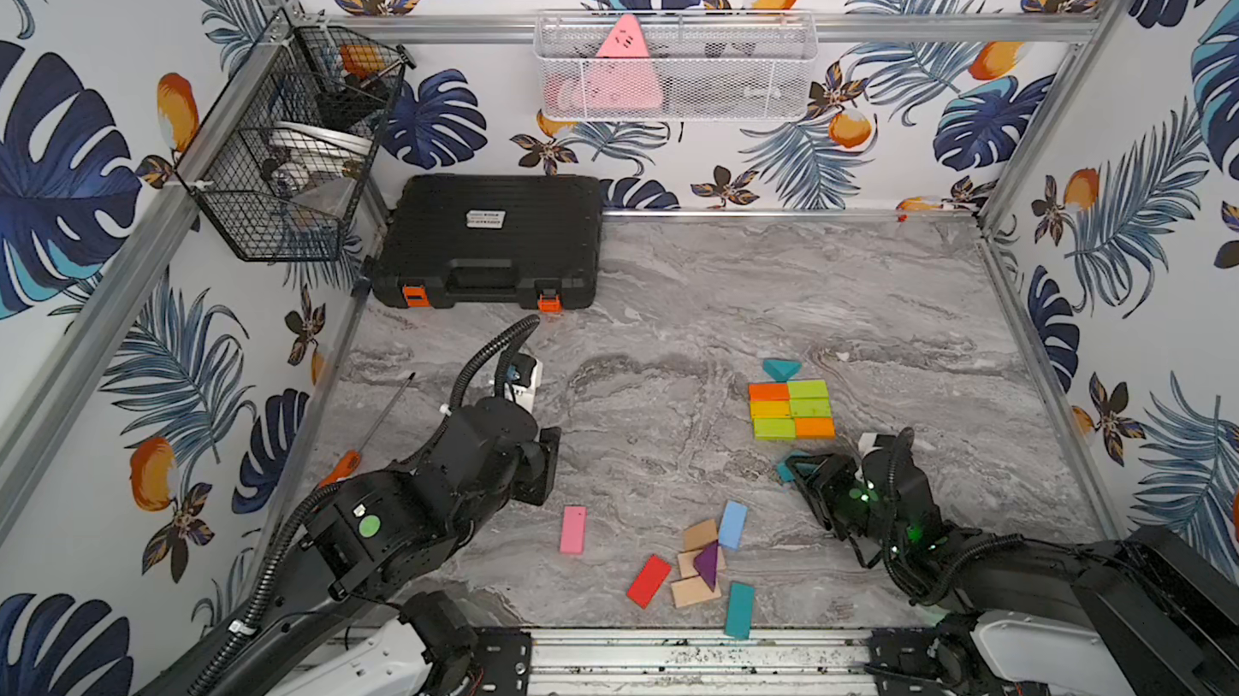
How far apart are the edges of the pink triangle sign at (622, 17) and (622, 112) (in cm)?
13.1
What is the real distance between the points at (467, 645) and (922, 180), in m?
1.09
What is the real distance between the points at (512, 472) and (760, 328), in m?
0.63
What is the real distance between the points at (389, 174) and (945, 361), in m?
1.05
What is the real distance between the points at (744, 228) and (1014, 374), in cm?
51.6
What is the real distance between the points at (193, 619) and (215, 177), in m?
0.53
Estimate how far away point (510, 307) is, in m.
1.11
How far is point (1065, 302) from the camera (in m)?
1.05
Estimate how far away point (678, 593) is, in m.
0.81
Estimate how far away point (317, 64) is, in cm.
98.6
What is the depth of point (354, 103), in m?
0.92
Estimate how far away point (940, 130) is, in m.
1.13
